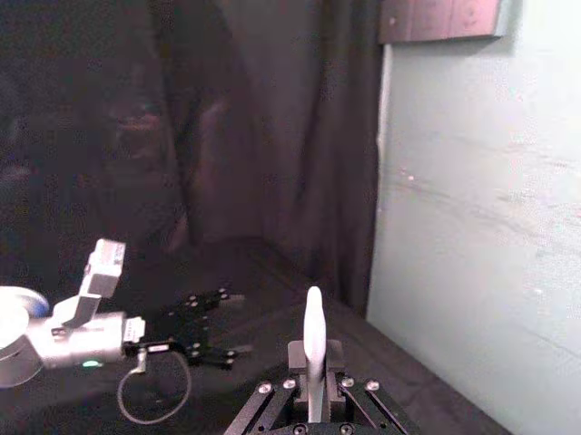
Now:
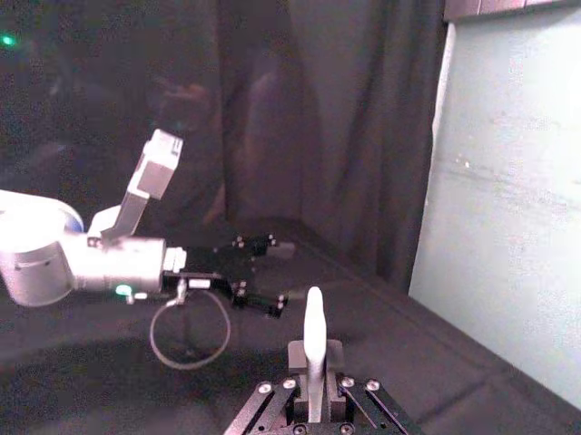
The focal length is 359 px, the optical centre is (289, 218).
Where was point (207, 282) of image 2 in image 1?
[164, 346]
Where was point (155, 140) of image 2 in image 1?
[99, 250]
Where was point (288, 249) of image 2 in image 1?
[238, 300]
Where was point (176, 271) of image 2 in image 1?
[136, 341]
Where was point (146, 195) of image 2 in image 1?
[98, 296]
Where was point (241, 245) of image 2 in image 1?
[194, 304]
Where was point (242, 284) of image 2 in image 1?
[195, 345]
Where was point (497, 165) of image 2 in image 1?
[436, 179]
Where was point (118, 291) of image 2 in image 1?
[85, 365]
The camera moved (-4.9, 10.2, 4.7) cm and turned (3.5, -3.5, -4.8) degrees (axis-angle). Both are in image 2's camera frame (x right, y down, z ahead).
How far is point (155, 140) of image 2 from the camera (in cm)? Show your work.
Same point in image 1: (99, 250)
Lens distortion: small
Without the rotation = (99, 250) rotated by (-3.5, 3.5, 4.8) degrees = (122, 256)
Shift in y = 256 - 140 = 116 px
Pixels from centre = 256 - 218 = 38 px
Depth = (focal length * move down - pixels from centre * move ahead) / shift = (359 * 10.2 - 38 * 4.7) / 116 = (3661.8 - 178.6) / 116 = 3483.2 / 116 = 30.0 cm
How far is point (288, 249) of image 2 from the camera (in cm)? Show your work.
Same point in image 1: (238, 300)
Lens distortion: small
Without the rotation = (238, 300) rotated by (-3.5, 3.5, 4.8) degrees = (252, 319)
Shift in y = 319 - 249 = 70 px
Pixels from centre = 319 - 218 = 101 px
Depth = (focal length * move down - pixels from centre * move ahead) / shift = (359 * 10.2 - 101 * 4.7) / 70 = (3661.8 - 474.7) / 70 = 3187.1 / 70 = 45.5 cm
